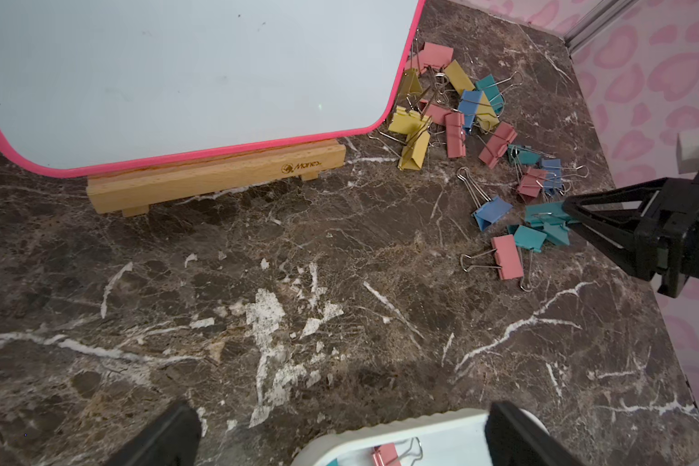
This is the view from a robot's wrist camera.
> Which way should you move, and how far in each direction, so you point directly at the yellow clip near (414,149)? Answer in centimetres.
8.3 centimetres to the right; 1.8 centimetres up
> To point my fingers straight at the wooden stand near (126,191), up or down in my image?
up
> tcp to the wooden stand along the approach axis, how far
Answer in centimetres.
13.2 centimetres
> how far ahead along the gripper direction is the yellow clip near (414,149)
Answer in centimetres.
29.8 centimetres
> Lateral offset, tool tip to the wooden stand? Answer in centimetres.
14.2 centimetres to the left
